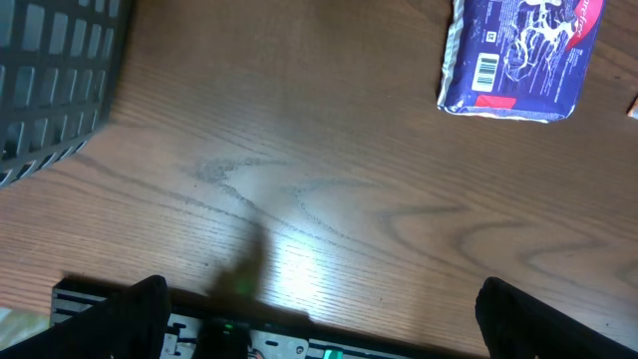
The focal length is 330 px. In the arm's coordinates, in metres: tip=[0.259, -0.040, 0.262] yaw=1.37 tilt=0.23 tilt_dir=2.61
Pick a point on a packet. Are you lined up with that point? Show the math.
Packet: at (519, 46)
Spot straight below the gripper: (301, 152)
Offset right in the picture ≈ 0.195 m
Offset up in the picture ≈ 0.105 m
Picture right, in the arm's axes = (cos(yaw), sin(yaw)) = (cos(1.37), sin(1.37)) = (0.199, 0.980)
Picture up, in the arm's axes = (-sin(yaw), cos(yaw)) = (-0.980, 0.199)
Move = offset right × picture right + offset up × picture up = 0.195 × (0.199, 0.980) + 0.105 × (-0.980, 0.199) = (-0.064, 0.212) m
Goal = tip + move = (0.259, -0.040) + (-0.064, 0.212) = (0.195, 0.172) m
Length of the move = √((-0.064)² + 0.212²) = 0.221 m
Lined up (within 0.02 m)? 0.221 ≥ 0.02, so no
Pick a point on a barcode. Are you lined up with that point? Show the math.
Barcode: at (488, 59)
Spot straight below the gripper: (301, 152)
Offset right in the picture ≈ 0.169 m
Offset up in the picture ≈ 0.095 m
Picture right, in the arm's axes = (cos(yaw), sin(yaw)) = (cos(1.37), sin(1.37)) = (0.199, 0.980)
Picture up, in the arm's axes = (-sin(yaw), cos(yaw)) = (-0.980, 0.199)
Move = offset right × picture right + offset up × picture up = 0.169 × (0.199, 0.980) + 0.095 × (-0.980, 0.199) = (-0.059, 0.185) m
Goal = tip + move = (0.259, -0.040) + (-0.059, 0.185) = (0.200, 0.145) m
Length of the move = √((-0.059)² + 0.185²) = 0.194 m
Lined up (within 0.02 m)? 0.194 ≥ 0.02, so no
